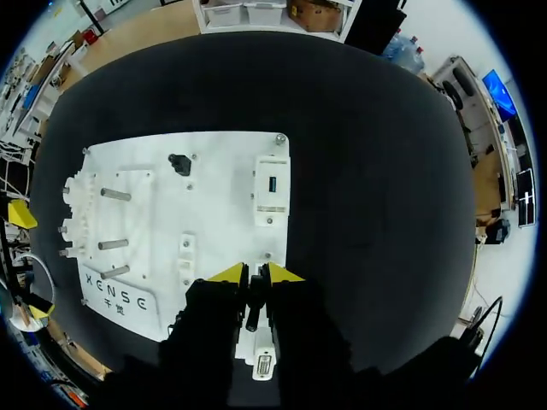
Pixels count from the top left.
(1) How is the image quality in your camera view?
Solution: The view is brightly lit but a bit soft, with strong wide-angle distortion and dark corners.
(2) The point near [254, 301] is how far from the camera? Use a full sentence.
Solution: Looking through the camera, the point near [254, 301] is about 8.5 cm away.
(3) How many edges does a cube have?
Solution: Twelve edges
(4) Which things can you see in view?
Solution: I can see a white board with metal rods, white fixtures, a small black part, a dark table, bottles, shelves, screens and my gripper.
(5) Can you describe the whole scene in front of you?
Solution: I'm looking down at a dark tabletop holding a white board with metal rods and small fixtures attached, including a plate marked XENSE. My gripper, with yellow parts on its jaws, reaches in from the bottom. Around the table is a cluttered room with shelves, bottles and screens.
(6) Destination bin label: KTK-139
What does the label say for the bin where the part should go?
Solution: KTK-139
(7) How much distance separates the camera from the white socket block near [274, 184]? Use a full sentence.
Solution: The z-distance from the camera to the white socket block near [274, 184] is 14.1 cm.
